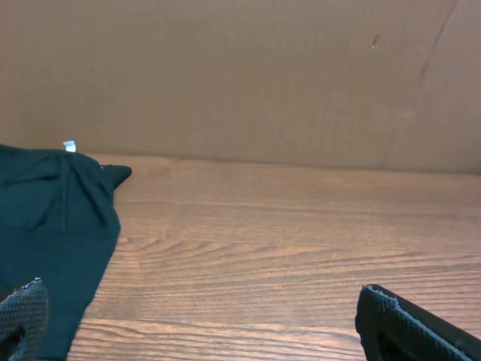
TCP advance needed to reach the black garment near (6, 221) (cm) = 22.9
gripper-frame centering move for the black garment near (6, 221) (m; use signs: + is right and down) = [-0.218, 0.124]
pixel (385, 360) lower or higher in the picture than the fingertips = lower
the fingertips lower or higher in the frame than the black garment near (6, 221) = lower
